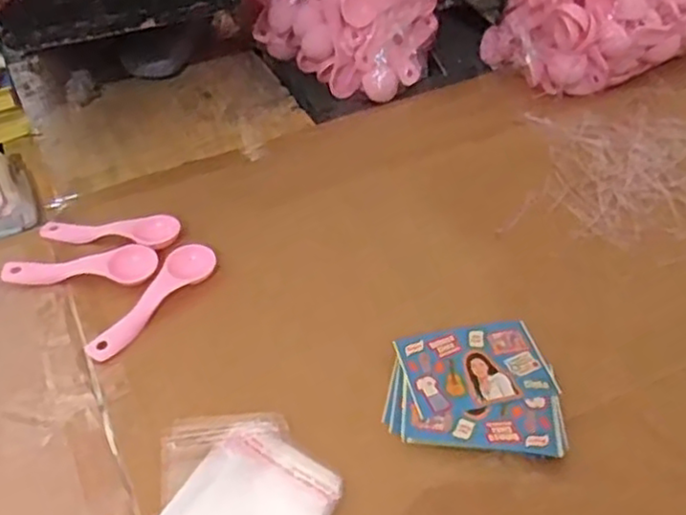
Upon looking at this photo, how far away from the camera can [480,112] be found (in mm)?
652

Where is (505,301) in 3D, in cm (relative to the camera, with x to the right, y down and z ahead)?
(11.4, 3.1, 48.9)

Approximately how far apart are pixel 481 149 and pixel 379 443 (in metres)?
0.290

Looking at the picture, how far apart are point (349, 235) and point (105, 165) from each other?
249 mm

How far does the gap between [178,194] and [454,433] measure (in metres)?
0.303

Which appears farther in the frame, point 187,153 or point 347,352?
point 187,153

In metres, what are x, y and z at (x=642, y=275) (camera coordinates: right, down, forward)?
(0.218, 0.013, 0.511)

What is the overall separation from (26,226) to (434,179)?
0.336 metres

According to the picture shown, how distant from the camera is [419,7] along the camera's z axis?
67.4cm

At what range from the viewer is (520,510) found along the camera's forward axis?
0.388 metres

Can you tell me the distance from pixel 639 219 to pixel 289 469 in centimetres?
34.4

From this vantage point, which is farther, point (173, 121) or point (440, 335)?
point (173, 121)

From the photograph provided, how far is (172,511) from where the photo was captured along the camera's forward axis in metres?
0.376

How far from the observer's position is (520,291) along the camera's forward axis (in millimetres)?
496

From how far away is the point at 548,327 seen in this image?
0.476 metres

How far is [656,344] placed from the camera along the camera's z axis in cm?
47.4

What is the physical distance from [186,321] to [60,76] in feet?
1.290

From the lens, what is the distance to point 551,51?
2.162 feet

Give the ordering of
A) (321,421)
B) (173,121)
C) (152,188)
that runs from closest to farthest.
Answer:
(321,421)
(152,188)
(173,121)

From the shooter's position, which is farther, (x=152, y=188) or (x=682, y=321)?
(x=152, y=188)

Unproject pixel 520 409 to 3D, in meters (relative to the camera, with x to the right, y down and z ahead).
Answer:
(0.109, 0.093, 0.425)

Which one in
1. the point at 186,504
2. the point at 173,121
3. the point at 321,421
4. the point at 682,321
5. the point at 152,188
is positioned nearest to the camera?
the point at 186,504

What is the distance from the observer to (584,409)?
0.430 metres
